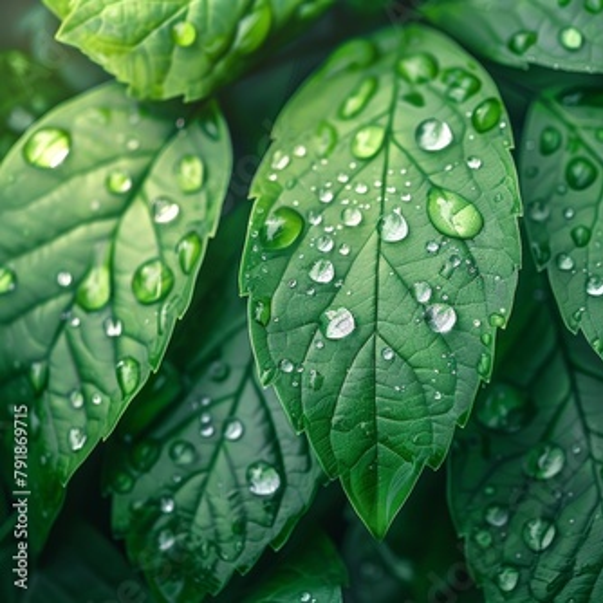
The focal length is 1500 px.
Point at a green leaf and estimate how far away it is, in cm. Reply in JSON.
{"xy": [383, 257], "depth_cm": 15.8}
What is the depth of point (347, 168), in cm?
16.6
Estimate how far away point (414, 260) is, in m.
0.16
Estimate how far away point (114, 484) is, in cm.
17.6
